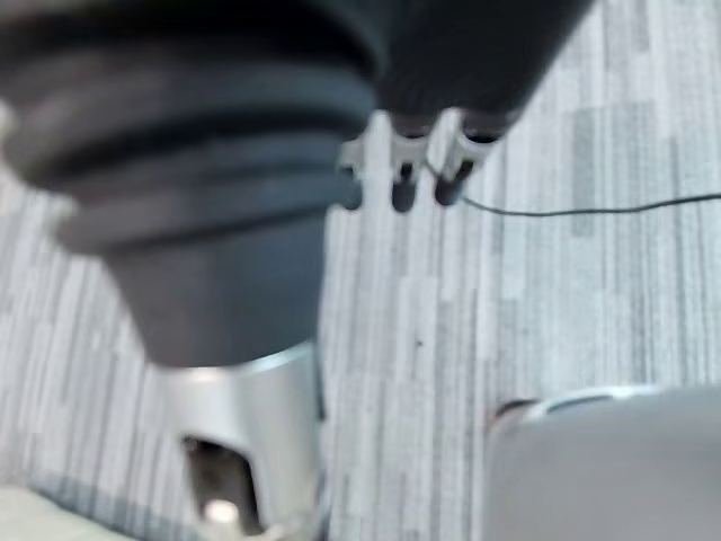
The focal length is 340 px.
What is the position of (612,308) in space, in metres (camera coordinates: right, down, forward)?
(0.383, 0.037, 0.495)

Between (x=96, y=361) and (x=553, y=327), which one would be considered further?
(x=96, y=361)

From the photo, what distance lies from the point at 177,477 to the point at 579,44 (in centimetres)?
119.3

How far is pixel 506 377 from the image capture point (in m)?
0.53

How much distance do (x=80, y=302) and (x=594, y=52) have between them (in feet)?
4.83

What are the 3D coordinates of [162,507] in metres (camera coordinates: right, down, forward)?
(-0.424, 0.507, 0.758)

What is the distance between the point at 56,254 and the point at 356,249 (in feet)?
3.97

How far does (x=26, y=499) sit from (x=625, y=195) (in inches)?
57.79

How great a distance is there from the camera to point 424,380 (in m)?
0.58

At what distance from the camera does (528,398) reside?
51.0 centimetres

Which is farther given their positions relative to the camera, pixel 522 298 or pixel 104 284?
pixel 104 284

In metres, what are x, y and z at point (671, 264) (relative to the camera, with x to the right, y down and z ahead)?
(0.458, -0.027, 0.477)

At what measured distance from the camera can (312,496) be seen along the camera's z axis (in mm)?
63

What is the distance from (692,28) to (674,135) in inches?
8.15

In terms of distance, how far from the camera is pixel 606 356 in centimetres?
48.4

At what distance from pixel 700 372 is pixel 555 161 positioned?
1.214ft

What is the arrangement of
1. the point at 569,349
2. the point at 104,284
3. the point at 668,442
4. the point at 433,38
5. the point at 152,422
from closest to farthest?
the point at 433,38 < the point at 668,442 < the point at 569,349 < the point at 152,422 < the point at 104,284

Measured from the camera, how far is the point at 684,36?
1.759 feet

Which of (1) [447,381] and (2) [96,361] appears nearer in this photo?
(1) [447,381]

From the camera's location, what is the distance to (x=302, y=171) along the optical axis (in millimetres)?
48

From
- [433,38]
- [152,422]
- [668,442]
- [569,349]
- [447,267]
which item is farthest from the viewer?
[152,422]

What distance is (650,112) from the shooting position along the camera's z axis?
0.53 metres

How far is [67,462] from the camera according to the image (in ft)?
3.06
